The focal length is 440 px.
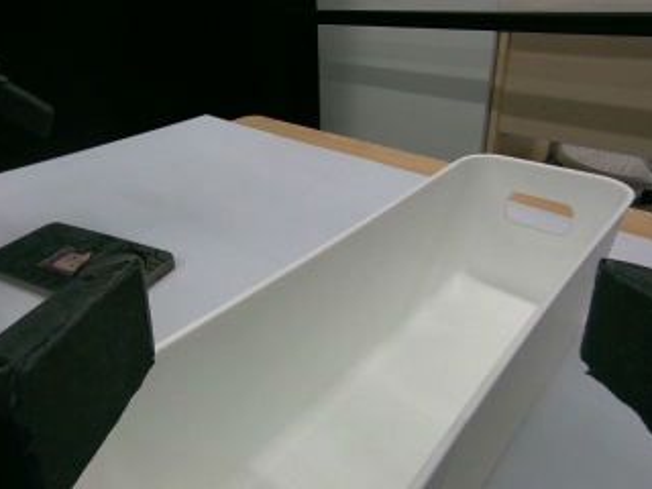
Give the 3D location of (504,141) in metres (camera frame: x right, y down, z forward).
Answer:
(0.647, -0.373, 1.602)

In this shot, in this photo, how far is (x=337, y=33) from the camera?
1.770m

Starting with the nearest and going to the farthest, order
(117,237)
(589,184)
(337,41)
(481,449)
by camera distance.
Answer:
(481,449) < (589,184) < (117,237) < (337,41)

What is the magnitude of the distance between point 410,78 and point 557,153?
77.2 cm

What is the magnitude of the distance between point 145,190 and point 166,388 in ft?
1.314

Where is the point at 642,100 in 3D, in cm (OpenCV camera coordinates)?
(88.3, -40.0, 122.5)

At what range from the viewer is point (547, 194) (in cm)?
27.0

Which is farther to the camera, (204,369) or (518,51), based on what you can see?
(518,51)

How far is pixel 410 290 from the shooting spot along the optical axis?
0.281 meters

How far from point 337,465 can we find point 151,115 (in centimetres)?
122.3

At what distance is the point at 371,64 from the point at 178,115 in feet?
2.664

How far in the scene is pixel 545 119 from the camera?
1.418 m

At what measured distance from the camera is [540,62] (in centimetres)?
135.5

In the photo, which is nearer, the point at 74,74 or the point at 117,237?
the point at 117,237

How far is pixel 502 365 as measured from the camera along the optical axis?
0.139 m

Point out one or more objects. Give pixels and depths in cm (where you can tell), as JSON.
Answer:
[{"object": "long white bin", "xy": [465, 204], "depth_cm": 29.8}, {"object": "case", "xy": [80, 257]}]

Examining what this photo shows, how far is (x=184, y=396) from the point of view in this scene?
0.165 meters

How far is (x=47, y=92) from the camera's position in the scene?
1009 millimetres
